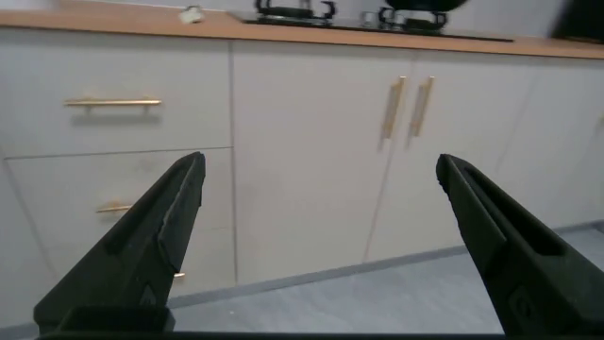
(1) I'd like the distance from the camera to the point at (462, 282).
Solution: It's about 110.6 cm away.
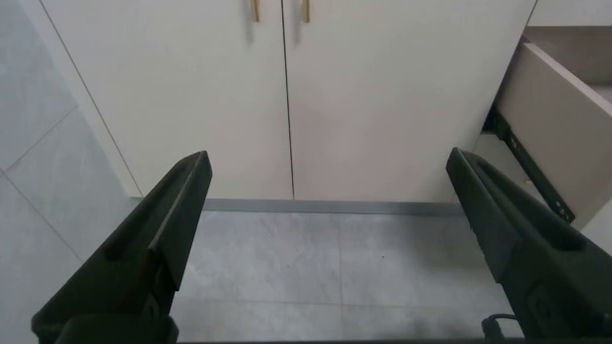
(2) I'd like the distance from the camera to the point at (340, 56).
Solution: It's about 58.9 cm away.
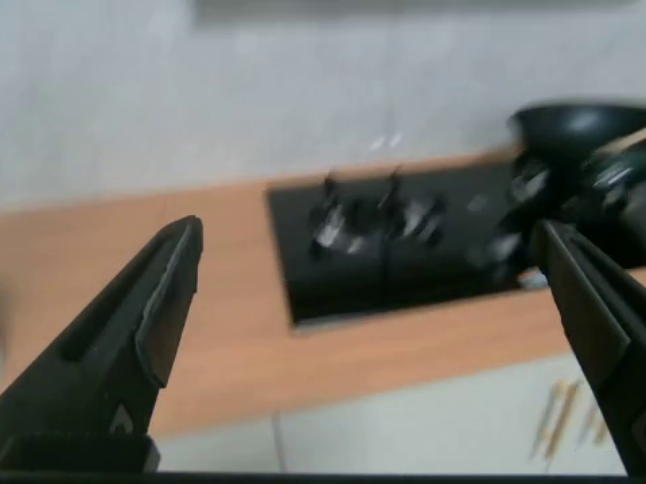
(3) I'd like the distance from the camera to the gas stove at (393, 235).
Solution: It's about 68.1 cm away.
